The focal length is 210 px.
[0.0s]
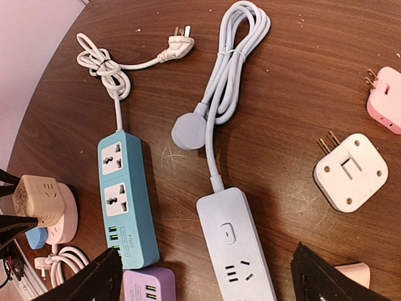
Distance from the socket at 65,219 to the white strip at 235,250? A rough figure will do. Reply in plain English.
Around 240mm.

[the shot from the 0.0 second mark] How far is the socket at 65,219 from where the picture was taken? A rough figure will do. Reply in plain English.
250mm or so.

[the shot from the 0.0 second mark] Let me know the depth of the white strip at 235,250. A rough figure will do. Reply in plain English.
It's roughly 165mm from the lens.

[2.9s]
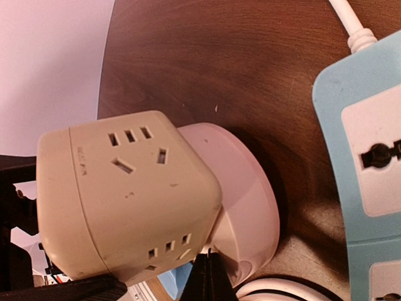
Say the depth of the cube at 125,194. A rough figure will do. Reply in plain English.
Looks like 54mm.

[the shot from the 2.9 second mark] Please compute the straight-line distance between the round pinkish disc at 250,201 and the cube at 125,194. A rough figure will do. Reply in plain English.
About 50mm apart.

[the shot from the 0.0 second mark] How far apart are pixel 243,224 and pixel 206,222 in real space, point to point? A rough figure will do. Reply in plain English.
33mm or so.

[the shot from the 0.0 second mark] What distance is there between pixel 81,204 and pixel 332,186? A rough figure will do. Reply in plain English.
It comes to 323mm.

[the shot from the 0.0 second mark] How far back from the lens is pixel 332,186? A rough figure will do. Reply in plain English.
The camera is 160mm from pixel 332,186.

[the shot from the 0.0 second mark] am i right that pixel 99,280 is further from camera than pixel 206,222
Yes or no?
No.

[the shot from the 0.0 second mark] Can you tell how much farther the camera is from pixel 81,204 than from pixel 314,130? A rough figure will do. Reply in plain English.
Approximately 84mm.

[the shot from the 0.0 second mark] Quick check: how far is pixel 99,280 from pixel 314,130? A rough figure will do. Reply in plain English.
Just about 211mm.

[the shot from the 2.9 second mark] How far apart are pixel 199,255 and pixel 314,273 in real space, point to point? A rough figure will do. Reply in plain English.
I get 64mm.

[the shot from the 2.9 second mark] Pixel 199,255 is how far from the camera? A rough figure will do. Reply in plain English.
84mm or so.

